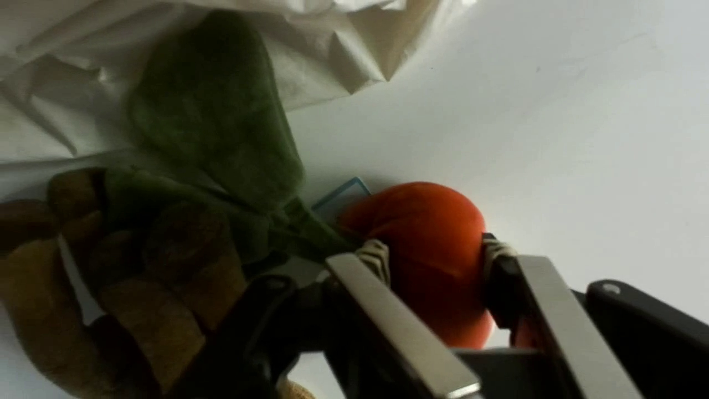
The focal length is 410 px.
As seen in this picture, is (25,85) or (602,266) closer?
(25,85)

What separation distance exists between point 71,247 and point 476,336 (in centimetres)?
17.1

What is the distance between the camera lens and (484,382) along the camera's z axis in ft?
0.272

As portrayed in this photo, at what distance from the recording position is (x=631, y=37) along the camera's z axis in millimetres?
166

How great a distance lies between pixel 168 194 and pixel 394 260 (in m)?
0.101

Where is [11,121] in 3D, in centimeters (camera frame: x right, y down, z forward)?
(-15.1, -3.5, 17.9)

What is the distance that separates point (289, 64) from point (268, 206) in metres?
0.062

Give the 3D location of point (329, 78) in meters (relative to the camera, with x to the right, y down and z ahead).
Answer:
(-0.012, -0.054, 0.177)

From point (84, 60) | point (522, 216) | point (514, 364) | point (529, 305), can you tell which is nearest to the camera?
point (514, 364)

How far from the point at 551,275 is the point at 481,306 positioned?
3.3cm

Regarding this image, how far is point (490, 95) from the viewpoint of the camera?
6.99 inches

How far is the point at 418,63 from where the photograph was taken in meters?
0.175

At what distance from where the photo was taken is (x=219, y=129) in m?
0.171

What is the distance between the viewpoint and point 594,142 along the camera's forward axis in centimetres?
18.1

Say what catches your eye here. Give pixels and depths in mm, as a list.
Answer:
- red toy [437, 233]: 151 mm
- small pale tag [343, 195]: 196 mm
- green plush leaf [216, 111]: 169 mm

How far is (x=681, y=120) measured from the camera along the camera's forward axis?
0.576 feet

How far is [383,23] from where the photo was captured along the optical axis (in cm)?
16.7

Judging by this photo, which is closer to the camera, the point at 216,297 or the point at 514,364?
the point at 514,364
